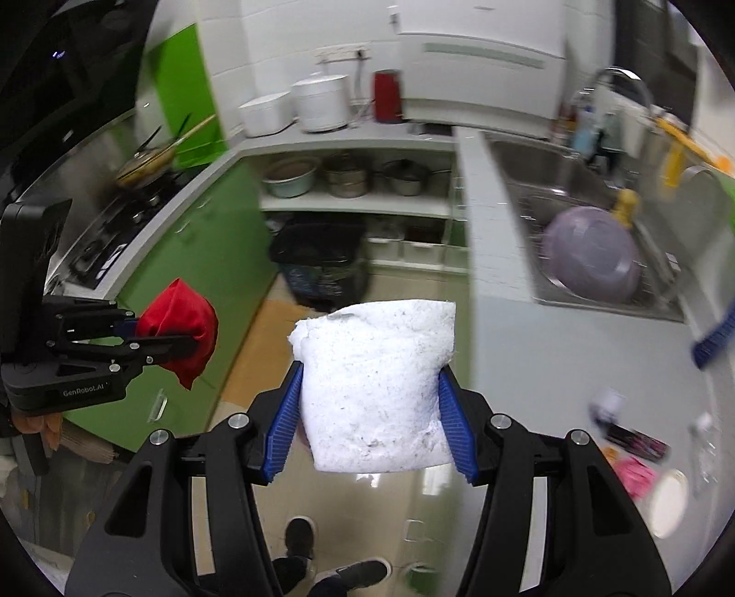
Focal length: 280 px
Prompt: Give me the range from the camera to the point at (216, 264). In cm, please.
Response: about 105.1 cm

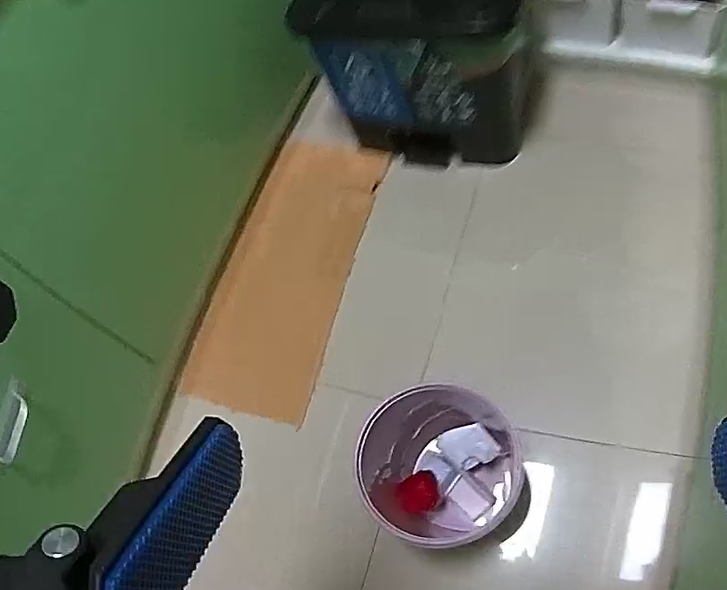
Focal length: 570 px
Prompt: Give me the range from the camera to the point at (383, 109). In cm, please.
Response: about 103.9 cm

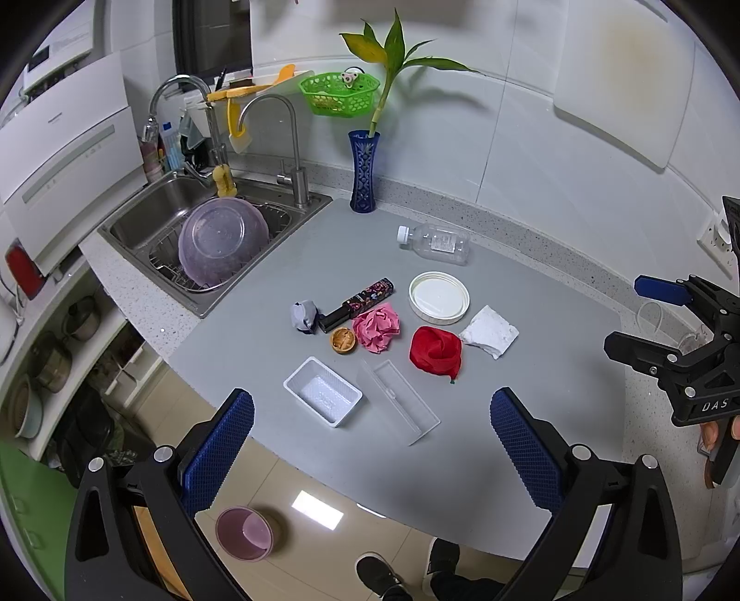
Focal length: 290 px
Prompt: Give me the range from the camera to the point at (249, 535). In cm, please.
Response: about 75.0 cm

